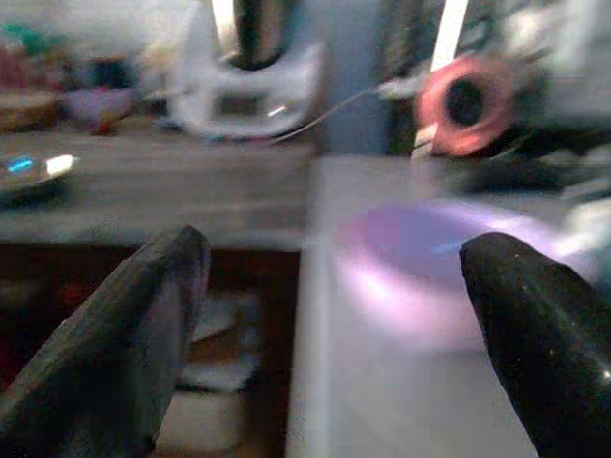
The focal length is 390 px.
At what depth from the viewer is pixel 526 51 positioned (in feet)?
2.259

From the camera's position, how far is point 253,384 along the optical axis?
83.9 cm

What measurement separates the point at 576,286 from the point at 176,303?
0.247 ft

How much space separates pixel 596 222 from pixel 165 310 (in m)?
0.234

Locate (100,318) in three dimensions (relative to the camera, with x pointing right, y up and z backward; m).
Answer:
(-0.033, -0.014, -0.063)

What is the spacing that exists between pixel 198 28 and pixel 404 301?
770mm

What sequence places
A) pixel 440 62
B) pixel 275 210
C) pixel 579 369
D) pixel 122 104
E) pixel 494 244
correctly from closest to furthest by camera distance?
pixel 579 369, pixel 494 244, pixel 275 210, pixel 440 62, pixel 122 104

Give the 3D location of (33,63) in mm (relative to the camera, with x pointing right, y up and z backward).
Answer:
(-595, 362, -850)

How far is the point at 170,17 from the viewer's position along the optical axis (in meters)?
0.893

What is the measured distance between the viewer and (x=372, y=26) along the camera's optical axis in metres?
0.849

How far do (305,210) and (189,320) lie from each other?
36.6 centimetres

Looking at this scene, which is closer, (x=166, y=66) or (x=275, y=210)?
(x=275, y=210)

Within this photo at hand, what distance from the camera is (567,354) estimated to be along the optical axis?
0.063 meters

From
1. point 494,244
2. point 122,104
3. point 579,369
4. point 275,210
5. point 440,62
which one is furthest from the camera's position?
point 122,104

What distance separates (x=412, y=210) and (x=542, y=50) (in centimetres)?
56.2

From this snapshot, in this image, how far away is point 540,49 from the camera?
0.656 metres

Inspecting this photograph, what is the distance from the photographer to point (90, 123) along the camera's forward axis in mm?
836

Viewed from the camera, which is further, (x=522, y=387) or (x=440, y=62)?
(x=440, y=62)

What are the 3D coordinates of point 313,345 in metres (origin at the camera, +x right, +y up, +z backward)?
(0.005, -0.073, -0.246)

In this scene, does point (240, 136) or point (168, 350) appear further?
point (240, 136)

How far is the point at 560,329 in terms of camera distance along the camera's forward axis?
2.54 inches

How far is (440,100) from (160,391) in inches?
24.73

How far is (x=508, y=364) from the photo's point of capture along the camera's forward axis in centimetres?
8.0
